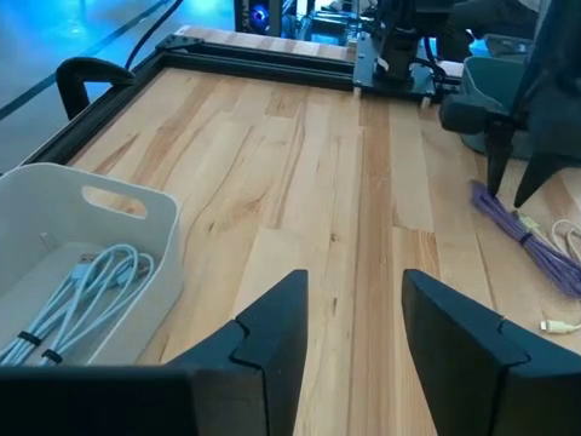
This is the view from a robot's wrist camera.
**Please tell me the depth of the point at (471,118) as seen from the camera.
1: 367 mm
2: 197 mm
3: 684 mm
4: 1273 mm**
1: 367 mm

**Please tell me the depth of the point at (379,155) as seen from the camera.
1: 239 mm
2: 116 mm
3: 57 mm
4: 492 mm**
4: 492 mm

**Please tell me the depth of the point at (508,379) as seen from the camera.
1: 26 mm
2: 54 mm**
2: 54 mm

